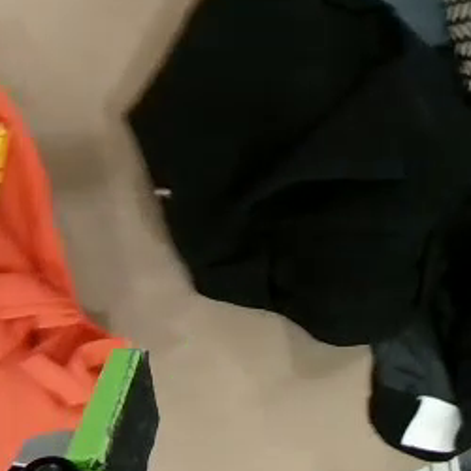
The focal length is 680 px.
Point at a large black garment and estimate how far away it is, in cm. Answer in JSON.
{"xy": [347, 194], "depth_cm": 43.0}
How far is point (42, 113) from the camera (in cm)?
48.2
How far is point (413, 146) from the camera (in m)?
0.41
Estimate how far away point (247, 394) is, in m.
0.56
